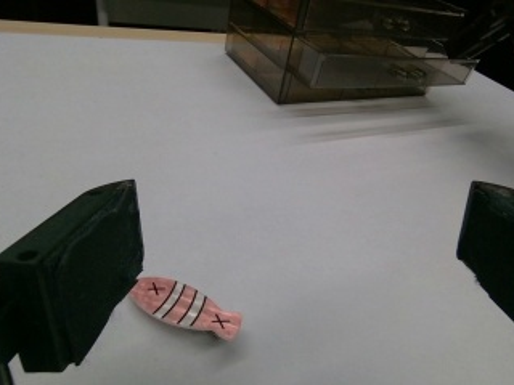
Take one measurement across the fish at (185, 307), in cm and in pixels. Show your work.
Actual span ≈ 1.9 cm
Endpoints: (178, 326), (194, 288)
Span in pixels = √((194 - 178)² + (326 - 288)²) = 41 px
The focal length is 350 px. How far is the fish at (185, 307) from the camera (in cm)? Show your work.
Depth = focal length · actual span / span in pixels = 350 · 1.9 / 41 = 16.2 cm
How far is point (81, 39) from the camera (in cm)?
36.1
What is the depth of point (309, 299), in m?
0.182
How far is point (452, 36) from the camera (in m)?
0.405
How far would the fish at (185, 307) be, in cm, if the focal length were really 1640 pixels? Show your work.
Depth = focal length · actual span / span in pixels = 1640 · 1.9 / 41 = 76.0 cm
